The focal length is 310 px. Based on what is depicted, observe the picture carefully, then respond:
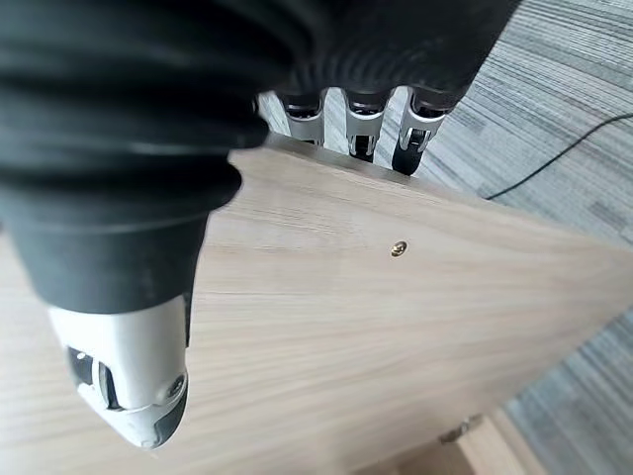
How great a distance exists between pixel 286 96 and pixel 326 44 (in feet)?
0.225

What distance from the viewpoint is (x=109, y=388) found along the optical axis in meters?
0.072

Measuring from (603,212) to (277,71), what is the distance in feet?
2.587

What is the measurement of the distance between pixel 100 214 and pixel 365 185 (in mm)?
110

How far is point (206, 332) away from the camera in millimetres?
162

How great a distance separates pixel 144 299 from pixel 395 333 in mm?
215

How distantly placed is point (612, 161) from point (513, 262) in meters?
0.580

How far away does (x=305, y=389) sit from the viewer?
0.246 m

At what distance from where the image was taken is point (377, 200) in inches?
5.75

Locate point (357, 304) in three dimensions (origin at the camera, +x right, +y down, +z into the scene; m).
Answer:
(0.036, 0.033, 0.196)

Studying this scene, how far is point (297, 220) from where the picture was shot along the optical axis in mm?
138

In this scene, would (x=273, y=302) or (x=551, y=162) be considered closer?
(x=273, y=302)

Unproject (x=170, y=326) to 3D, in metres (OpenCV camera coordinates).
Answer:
(-0.029, 0.017, 0.071)

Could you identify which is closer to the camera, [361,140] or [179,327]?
[179,327]

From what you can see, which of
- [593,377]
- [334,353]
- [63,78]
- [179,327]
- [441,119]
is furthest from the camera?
[593,377]

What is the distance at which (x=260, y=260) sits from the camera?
0.143m

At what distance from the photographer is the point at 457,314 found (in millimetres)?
258

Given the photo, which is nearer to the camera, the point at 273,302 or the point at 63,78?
the point at 63,78

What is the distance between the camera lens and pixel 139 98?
0.046m

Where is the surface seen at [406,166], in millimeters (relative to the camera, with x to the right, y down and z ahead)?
(54, -44, 161)

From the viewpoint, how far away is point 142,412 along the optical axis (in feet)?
0.260

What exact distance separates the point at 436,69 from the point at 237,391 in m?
0.210

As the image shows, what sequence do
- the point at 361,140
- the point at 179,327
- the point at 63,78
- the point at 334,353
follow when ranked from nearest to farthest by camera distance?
the point at 63,78 → the point at 179,327 → the point at 361,140 → the point at 334,353
